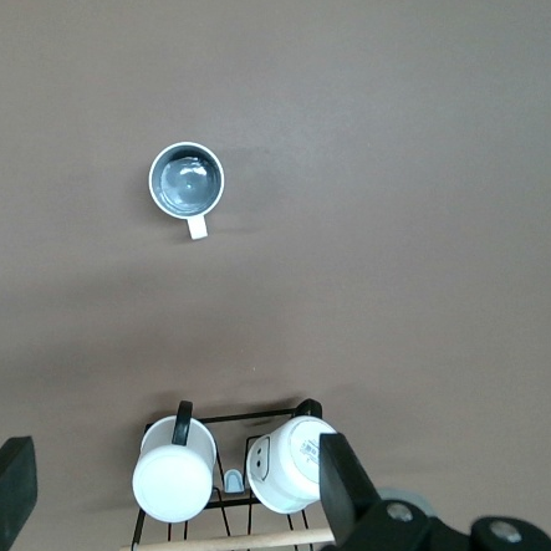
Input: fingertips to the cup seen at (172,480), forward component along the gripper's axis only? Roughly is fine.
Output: About 13 inches, forward only.
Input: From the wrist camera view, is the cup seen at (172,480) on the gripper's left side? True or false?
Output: True.
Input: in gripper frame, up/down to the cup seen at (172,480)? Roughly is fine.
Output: 8 inches down in the wrist view.
